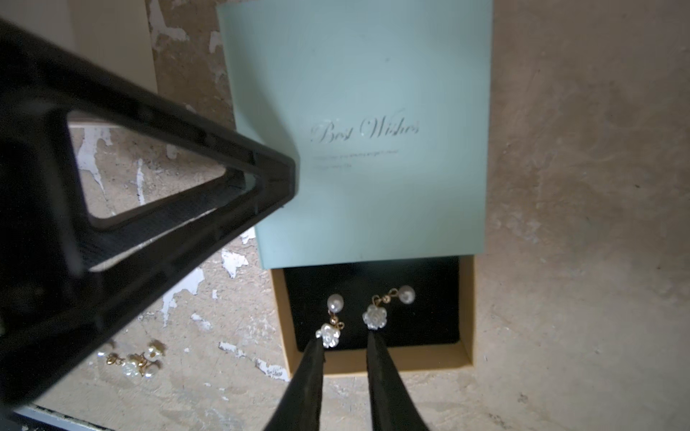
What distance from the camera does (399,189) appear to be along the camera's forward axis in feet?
0.303

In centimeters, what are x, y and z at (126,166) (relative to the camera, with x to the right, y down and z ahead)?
(-11.9, -2.5, 13.3)

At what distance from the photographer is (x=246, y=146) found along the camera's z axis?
7.4 centimetres

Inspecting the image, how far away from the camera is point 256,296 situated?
147 mm

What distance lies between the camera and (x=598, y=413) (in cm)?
15.3

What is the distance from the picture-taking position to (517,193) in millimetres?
126

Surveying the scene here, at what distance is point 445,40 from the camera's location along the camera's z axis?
81 millimetres

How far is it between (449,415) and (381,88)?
189 millimetres

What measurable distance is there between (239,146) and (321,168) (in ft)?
0.098

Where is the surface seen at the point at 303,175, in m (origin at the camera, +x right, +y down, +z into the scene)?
(-0.015, -0.014, 0.093)

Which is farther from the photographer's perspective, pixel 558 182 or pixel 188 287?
pixel 188 287

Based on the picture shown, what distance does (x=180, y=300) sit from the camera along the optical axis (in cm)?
15.0

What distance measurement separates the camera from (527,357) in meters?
0.147

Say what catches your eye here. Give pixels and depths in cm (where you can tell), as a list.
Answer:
- box (358, 130): 8.8 cm
- drawer (466, 309)
- table (579, 187): 12.4 cm

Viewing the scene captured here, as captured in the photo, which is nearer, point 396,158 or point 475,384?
point 396,158

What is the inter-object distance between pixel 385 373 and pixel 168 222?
95 mm

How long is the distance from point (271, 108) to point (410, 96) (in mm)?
50

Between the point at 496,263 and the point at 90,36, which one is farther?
the point at 496,263
